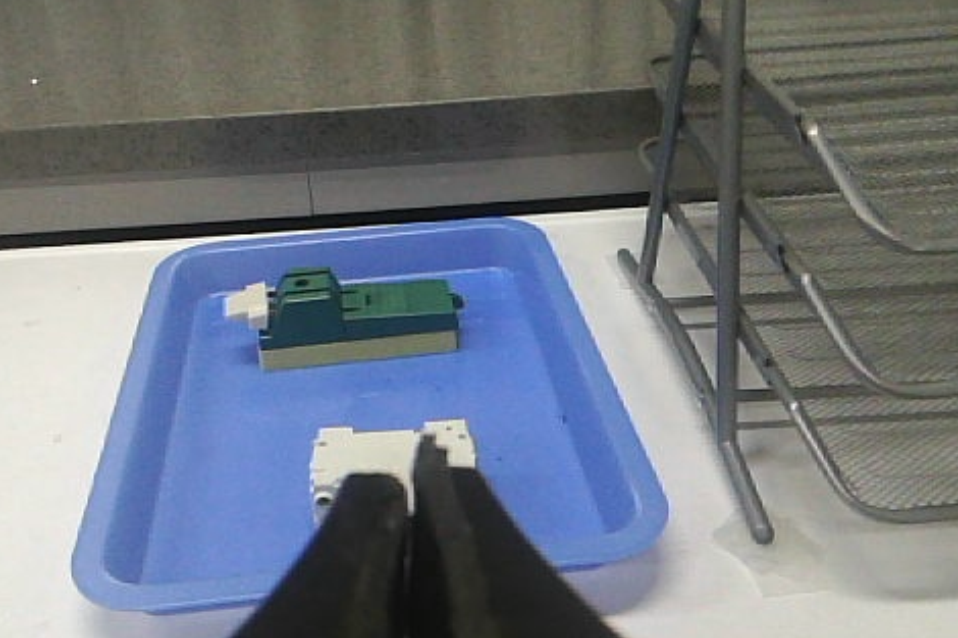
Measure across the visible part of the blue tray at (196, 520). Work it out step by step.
Physical span ≈ 25.4 cm
Edges: (106, 436), (610, 382)
Span in pixels = √((610 - 106)² + (436 - 382)²) = 507 px
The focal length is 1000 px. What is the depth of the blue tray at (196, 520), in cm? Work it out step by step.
Depth = focal length × physical span / span in pixels = 1000 × 25.4 / 507 = 50.1 cm
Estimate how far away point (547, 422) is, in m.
0.529
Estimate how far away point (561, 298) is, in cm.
57.9
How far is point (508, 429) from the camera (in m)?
0.528
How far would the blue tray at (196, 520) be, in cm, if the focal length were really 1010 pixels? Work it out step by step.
Depth = focal length × physical span / span in pixels = 1010 × 25.4 / 507 = 50.6 cm
